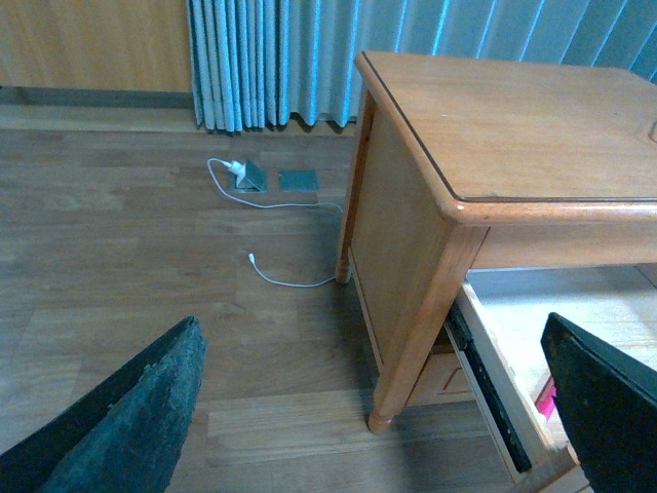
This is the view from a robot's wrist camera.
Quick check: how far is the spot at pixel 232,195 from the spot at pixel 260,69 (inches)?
17 in
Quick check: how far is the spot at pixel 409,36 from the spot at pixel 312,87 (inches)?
14 in
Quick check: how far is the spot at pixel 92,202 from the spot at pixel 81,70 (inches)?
22 in
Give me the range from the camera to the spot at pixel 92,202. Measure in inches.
42 in
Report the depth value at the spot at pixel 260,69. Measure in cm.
128 cm
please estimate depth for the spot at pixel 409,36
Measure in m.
1.32 m
